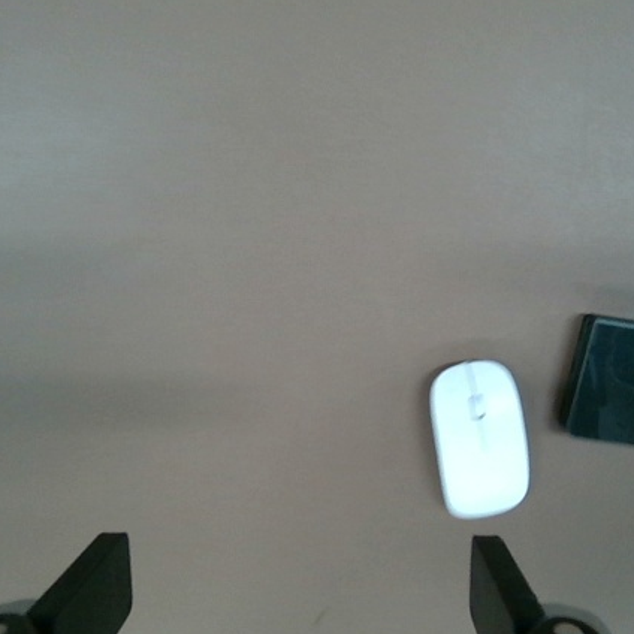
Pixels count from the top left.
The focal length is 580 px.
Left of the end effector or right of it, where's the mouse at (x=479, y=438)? Right.
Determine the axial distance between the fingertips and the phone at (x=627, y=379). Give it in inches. 8.6 in.
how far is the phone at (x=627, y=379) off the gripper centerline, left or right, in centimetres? Right by 20.2 cm.
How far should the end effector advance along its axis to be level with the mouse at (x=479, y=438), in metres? 0.212 m.
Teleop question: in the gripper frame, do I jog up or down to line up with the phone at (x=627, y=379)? Up.
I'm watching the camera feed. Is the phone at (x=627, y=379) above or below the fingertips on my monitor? Above.
